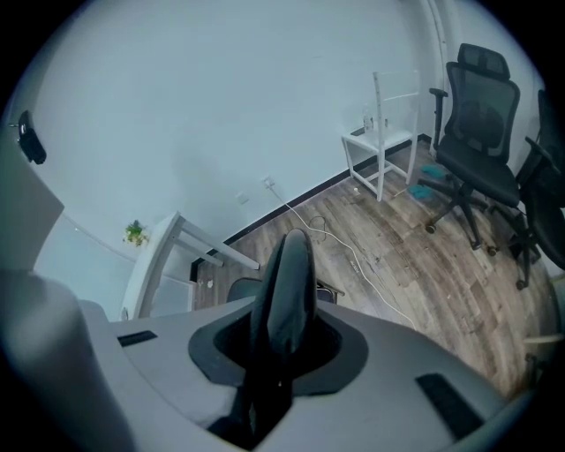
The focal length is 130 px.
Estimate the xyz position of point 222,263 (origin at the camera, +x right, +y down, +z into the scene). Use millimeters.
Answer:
(-662, 373, 1348)

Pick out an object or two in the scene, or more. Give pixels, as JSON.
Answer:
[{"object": "white rack", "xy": [385, 142]}, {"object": "black curved backrest", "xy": [482, 108]}]

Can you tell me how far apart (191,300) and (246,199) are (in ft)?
4.417

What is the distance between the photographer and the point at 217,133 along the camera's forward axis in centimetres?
69.7

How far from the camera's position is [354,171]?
108.5 centimetres

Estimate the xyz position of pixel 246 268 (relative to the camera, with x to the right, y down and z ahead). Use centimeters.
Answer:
(-33.5, 36.7, 118.2)

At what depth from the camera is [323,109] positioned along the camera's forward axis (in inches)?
28.56

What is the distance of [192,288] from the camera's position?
4.451 feet

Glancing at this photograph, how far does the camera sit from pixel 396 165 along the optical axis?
39.05 inches

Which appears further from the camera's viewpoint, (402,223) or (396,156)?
(396,156)

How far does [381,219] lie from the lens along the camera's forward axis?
848 mm

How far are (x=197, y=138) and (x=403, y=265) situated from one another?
1.535 metres

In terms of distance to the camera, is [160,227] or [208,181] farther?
[208,181]

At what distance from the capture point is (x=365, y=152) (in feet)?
3.371

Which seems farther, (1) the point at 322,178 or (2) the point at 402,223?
(1) the point at 322,178

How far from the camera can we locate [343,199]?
109.3cm

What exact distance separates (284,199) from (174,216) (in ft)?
2.940

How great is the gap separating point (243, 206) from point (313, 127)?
0.860 meters
